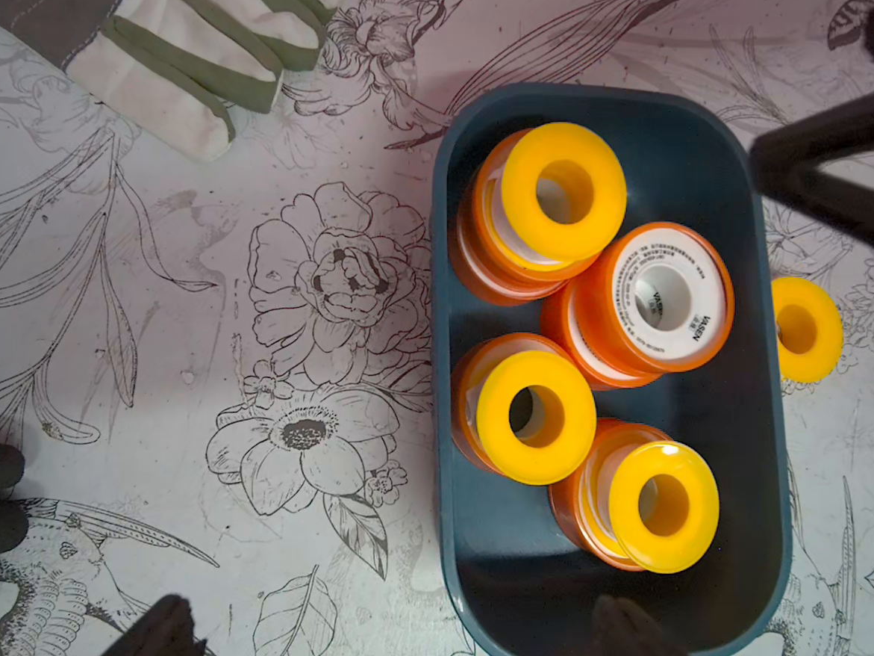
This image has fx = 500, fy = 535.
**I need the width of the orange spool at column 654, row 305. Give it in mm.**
Somewhere near 79 mm.

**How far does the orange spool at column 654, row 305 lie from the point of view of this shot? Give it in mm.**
275 mm or so.

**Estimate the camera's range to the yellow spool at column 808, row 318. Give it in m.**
0.296 m or so.

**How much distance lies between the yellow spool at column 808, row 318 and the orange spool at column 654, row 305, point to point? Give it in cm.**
Estimated: 10.4 cm.

